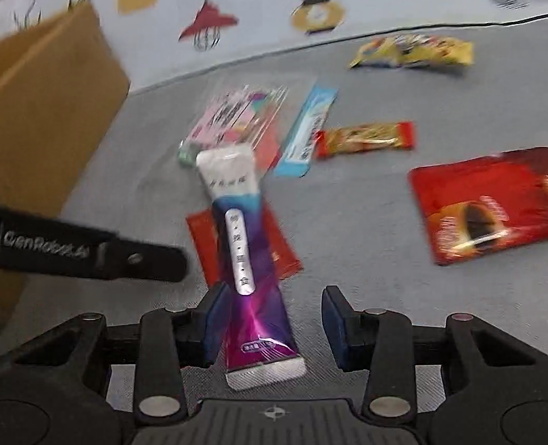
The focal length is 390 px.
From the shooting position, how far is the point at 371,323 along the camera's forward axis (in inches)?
3.81

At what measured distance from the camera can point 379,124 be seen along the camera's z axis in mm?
276

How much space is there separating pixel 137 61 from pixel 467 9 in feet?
1.33

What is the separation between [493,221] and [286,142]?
164 mm

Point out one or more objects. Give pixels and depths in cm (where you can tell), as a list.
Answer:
- small red-and-gold candy (365, 137): 27.0 cm
- cardboard box (12, 142): 26.9 cm
- flat red coffee pouch (505, 205): 20.5 cm
- silver-and-purple stick sachet (250, 269)

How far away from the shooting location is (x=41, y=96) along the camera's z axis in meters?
0.30

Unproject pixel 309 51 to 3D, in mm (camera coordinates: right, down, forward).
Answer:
(37, -178, 381)

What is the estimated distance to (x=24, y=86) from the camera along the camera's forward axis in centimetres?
27.4

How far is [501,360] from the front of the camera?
7.4 cm

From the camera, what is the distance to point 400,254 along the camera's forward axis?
213 mm

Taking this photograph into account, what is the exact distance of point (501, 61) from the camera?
11.78 inches

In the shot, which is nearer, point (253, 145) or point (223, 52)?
point (253, 145)

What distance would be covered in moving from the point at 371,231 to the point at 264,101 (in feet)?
0.50

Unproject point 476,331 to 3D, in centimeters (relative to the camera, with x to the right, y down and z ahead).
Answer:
(4.8, 2.7, 8.2)

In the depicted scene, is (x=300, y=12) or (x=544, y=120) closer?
(x=544, y=120)

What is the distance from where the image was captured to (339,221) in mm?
240

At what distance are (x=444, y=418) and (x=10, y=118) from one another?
34.5 centimetres

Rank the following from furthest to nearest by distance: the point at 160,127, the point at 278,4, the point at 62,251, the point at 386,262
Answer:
1. the point at 278,4
2. the point at 160,127
3. the point at 386,262
4. the point at 62,251
